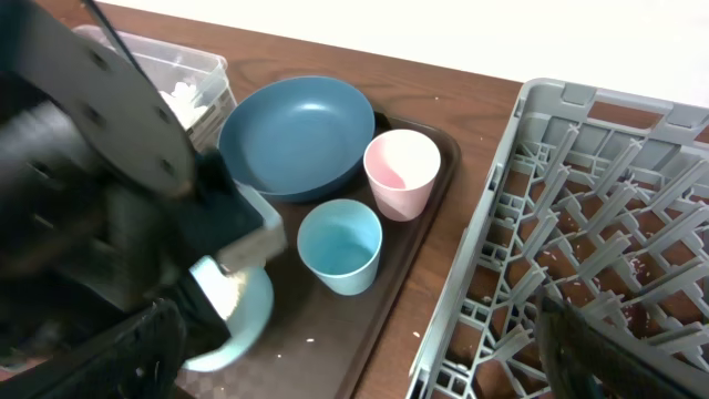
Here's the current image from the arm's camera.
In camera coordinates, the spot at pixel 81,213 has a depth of 10.2 cm.
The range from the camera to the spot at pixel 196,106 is 45.6 cm.
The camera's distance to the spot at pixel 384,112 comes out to 51.8 cm.
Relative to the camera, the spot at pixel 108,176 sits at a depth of 9.8 cm.
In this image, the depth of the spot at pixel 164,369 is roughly 8.7 cm.
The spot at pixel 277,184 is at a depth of 46.4 cm.
